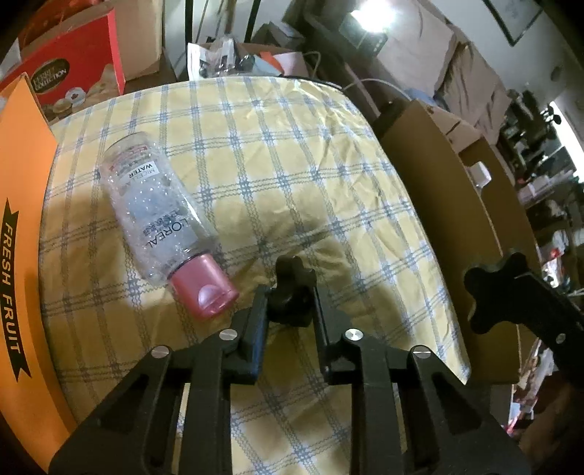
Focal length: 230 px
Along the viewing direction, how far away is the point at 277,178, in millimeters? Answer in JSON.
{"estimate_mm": 166}

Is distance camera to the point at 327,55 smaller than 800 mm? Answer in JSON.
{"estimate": true}

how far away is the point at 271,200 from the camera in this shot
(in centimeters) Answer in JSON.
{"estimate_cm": 15.7}

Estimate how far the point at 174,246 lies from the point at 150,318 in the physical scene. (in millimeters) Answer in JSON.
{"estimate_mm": 49}

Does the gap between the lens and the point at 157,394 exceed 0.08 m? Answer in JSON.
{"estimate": false}

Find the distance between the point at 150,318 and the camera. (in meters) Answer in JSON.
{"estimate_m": 0.107}

